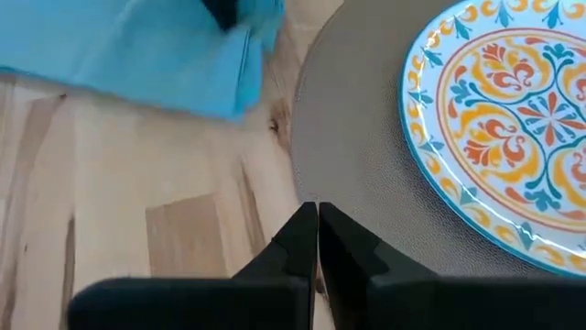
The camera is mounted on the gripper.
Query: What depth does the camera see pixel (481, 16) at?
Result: 8.5 in.
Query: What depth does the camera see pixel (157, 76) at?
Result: 8.7 in.
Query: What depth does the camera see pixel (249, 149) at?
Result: 7.9 in.
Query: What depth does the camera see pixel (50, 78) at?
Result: 8.8 in.
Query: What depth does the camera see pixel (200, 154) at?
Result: 7.9 in.
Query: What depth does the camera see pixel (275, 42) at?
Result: 9.0 in.
